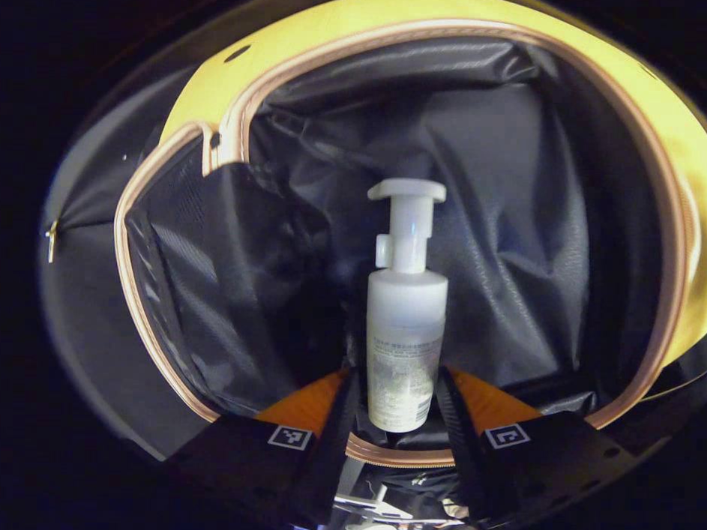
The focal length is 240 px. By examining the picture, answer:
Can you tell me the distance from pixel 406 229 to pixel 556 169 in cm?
11.8

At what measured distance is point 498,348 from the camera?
0.426 feet

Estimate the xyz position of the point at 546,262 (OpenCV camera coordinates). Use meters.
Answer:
(0.118, -0.003, 0.115)

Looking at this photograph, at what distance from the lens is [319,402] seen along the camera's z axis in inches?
3.81

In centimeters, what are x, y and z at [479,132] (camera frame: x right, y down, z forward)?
(7.3, -9.7, 11.5)

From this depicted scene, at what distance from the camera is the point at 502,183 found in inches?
4.67

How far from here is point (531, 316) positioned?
0.408 ft

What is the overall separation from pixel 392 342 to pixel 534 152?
6.17 inches

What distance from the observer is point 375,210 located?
0.458 ft

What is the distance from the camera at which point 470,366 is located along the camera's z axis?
0.136m

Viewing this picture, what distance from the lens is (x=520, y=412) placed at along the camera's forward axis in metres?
0.065

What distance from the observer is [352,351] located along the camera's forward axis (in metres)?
0.152

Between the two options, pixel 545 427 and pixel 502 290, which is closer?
pixel 545 427

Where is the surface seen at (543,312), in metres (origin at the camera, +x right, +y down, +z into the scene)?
(0.123, 0.036, 0.121)

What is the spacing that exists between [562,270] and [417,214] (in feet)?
0.355

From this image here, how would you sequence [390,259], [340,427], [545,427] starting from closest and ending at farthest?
[545,427] < [340,427] < [390,259]

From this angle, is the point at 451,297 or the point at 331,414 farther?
the point at 451,297

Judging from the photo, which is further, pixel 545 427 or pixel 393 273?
pixel 393 273

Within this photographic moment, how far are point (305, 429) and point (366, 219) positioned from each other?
5.02 inches

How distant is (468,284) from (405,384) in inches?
2.90

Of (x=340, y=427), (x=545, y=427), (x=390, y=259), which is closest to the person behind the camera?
(x=545, y=427)

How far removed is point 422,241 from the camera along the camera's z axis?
0.340ft

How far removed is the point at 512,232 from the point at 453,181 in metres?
0.050
